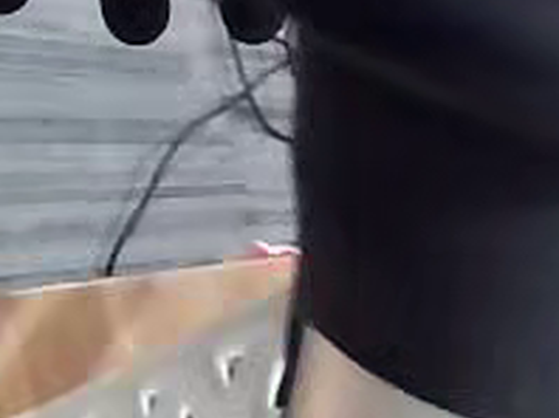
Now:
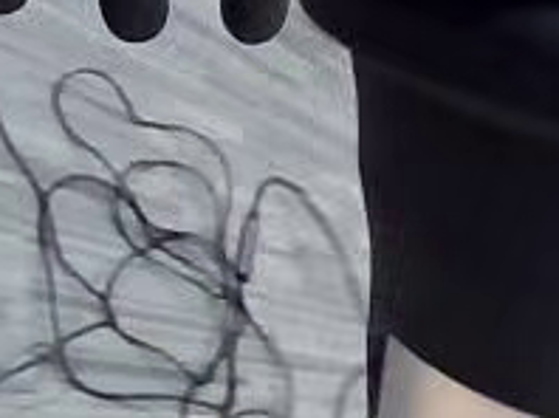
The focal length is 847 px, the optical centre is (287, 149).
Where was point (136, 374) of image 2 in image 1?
hidden
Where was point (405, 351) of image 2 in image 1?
on the gripper
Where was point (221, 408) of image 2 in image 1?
hidden
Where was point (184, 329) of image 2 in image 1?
hidden
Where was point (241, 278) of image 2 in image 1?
hidden
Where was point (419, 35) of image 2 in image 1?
on the gripper
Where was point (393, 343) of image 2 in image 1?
on the gripper
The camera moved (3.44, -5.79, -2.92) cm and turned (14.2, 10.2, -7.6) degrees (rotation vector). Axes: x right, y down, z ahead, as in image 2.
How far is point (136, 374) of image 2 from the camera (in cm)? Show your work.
Match in image 1: hidden, so can't triangulate
Estimated depth: about 101.8 cm
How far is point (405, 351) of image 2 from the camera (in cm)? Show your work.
Match in image 1: it moves with the camera, so can't triangulate
Estimated depth: about 6.5 cm
